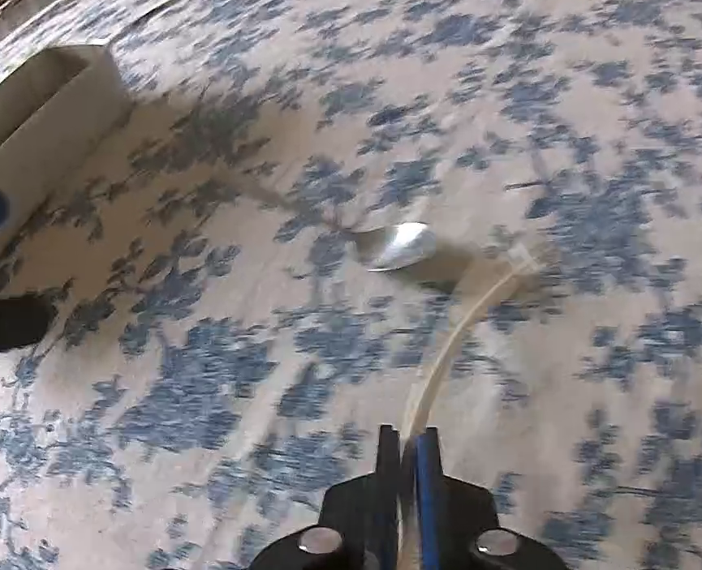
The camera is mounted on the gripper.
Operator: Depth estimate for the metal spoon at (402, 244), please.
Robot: Roughly 221 mm
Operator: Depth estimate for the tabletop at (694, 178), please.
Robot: Roughly 227 mm
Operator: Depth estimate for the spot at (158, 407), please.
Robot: Roughly 190 mm
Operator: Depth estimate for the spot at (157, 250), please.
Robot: Roughly 241 mm
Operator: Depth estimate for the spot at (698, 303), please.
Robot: Roughly 183 mm
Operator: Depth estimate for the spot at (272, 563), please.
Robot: Roughly 72 mm
